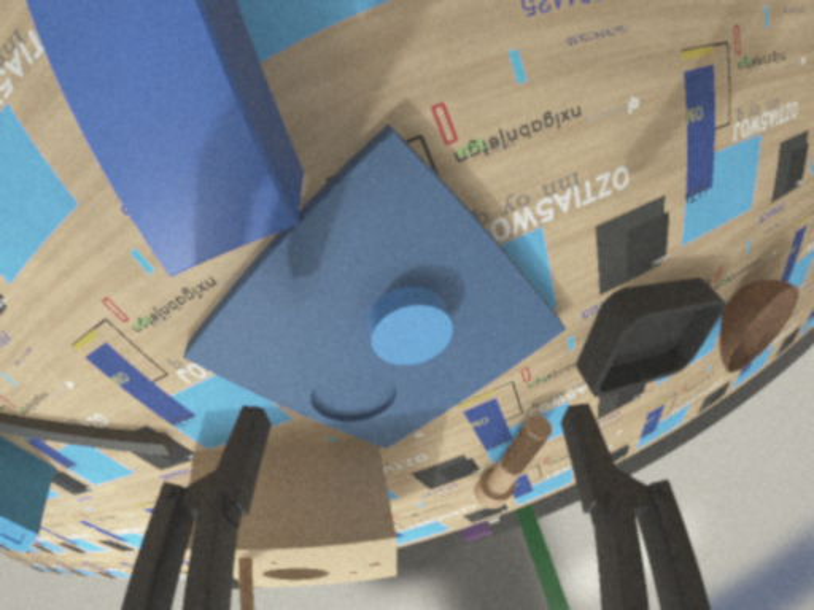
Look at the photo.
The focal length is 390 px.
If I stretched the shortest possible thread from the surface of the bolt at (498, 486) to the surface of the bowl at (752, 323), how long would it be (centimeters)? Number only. 14.3
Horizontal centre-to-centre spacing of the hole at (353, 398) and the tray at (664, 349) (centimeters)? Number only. 18.3
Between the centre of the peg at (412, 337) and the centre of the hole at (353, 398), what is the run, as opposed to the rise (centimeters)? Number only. 5.5
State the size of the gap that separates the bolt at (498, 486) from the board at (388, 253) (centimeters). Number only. 6.0
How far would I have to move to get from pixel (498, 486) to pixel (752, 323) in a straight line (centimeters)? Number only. 22.4
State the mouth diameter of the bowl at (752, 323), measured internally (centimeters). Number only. 8.4
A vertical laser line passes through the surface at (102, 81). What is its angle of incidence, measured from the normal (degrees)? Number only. 0
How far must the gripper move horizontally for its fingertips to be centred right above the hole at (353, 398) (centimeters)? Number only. 5.3
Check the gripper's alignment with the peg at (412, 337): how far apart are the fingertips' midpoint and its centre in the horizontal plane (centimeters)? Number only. 0.7
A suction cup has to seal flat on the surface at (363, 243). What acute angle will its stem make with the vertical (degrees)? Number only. 0
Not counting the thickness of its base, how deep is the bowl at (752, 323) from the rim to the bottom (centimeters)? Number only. 2.9
